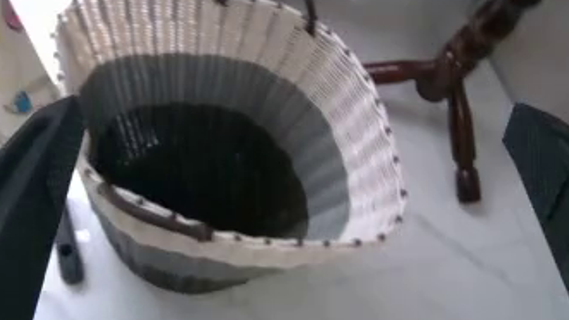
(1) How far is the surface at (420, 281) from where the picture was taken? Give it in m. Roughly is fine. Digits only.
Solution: 1.3
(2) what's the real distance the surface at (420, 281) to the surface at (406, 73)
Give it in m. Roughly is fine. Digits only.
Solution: 0.5
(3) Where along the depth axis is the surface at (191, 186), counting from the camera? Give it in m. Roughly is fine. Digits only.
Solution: 1.1
